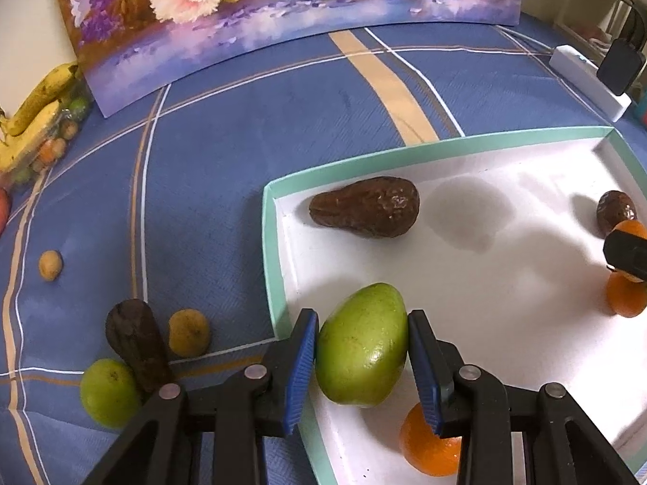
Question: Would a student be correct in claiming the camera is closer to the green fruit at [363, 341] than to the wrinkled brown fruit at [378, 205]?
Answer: Yes.

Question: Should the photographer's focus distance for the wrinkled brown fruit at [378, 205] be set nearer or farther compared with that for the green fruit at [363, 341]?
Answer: Farther.

